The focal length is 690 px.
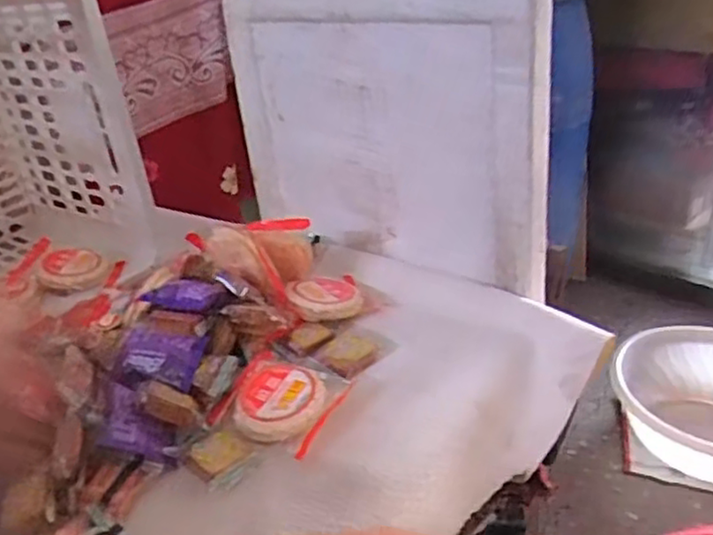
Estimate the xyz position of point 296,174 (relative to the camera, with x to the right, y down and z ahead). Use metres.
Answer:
(-0.071, -0.109, 0.801)

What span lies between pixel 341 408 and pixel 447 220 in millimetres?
252

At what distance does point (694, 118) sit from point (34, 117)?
1.295m

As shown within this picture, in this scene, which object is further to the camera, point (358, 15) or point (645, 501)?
point (645, 501)

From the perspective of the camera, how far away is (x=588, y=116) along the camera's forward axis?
1346 millimetres

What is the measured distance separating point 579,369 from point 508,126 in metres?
0.222

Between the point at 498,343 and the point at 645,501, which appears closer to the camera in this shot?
the point at 498,343

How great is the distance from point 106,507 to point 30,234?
573 mm

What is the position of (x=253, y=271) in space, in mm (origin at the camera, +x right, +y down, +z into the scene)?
(-101, 4, 674)

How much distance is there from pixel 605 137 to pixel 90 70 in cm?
111.7

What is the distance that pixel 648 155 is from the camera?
1.454 m

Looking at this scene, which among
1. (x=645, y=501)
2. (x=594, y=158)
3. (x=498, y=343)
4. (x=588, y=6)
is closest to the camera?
(x=498, y=343)

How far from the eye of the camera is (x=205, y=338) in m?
0.615

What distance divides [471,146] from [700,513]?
0.779 m

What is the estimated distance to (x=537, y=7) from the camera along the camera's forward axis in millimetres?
549

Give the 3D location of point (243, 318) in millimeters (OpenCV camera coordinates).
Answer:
(-104, 47, 632)

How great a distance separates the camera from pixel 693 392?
4.159 feet

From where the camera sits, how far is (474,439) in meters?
0.566

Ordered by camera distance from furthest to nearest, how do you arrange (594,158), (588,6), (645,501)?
(594,158)
(588,6)
(645,501)

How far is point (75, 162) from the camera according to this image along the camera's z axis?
83.3cm

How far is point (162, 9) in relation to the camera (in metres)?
1.075

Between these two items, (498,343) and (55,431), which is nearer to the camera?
(55,431)

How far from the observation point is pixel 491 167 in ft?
2.121
